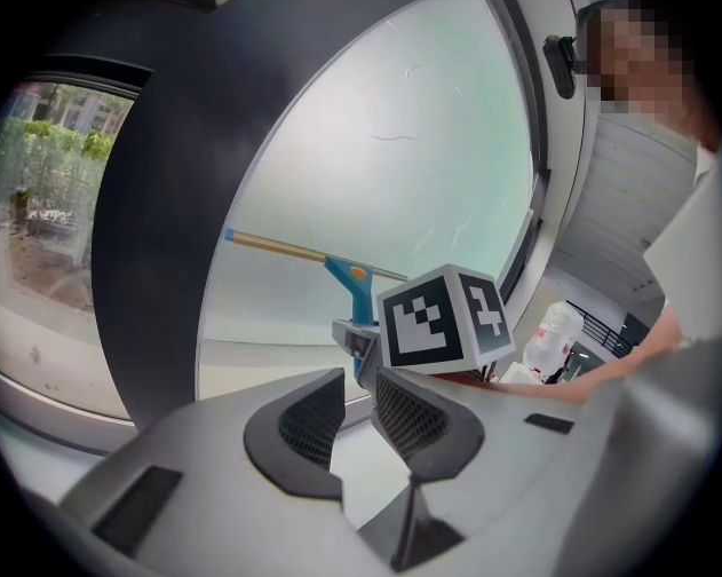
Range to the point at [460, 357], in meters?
0.08 meters
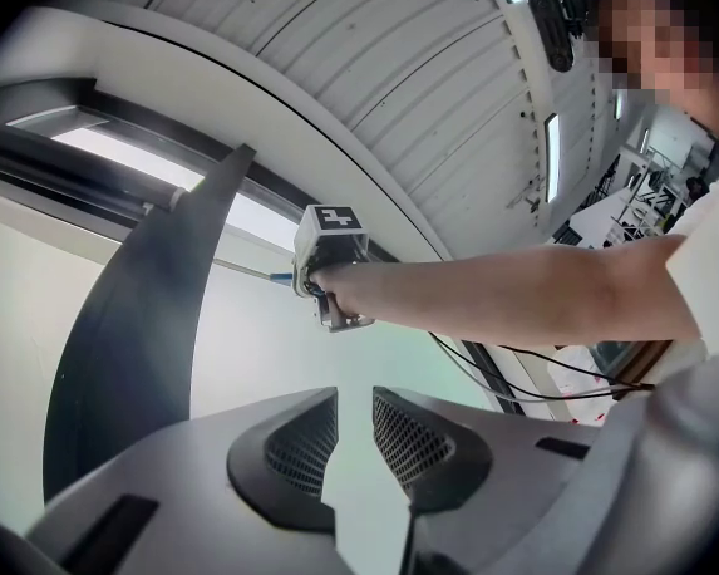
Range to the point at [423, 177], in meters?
1.46 meters
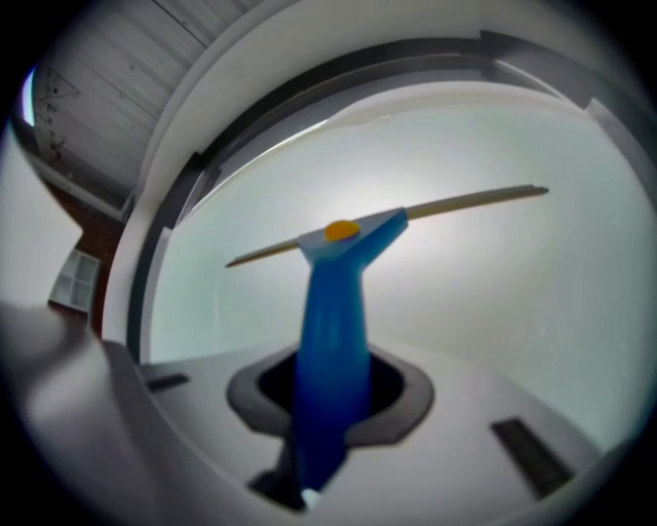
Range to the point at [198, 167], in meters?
0.71 meters
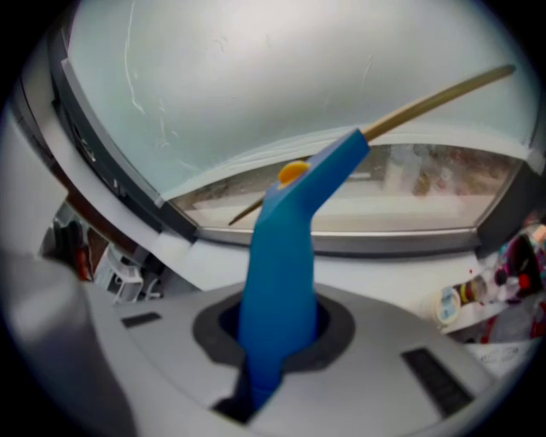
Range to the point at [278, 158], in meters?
0.28 meters
